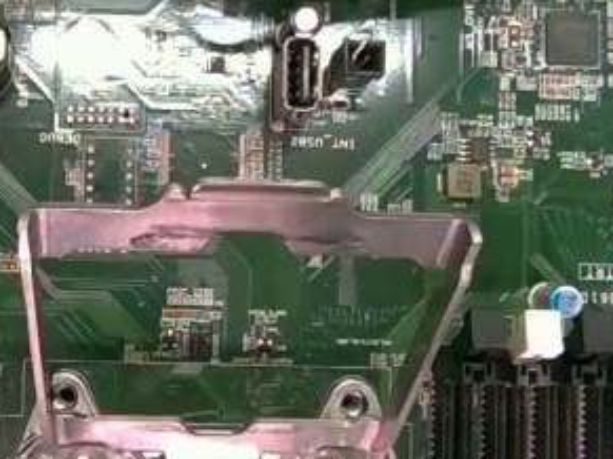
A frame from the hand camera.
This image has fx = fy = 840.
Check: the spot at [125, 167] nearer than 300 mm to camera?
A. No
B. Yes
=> B
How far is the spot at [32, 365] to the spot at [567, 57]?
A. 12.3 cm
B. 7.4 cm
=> A
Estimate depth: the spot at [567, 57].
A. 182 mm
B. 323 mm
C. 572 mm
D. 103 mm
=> A
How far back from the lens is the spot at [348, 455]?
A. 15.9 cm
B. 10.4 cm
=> A
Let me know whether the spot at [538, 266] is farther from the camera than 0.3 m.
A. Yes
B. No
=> B
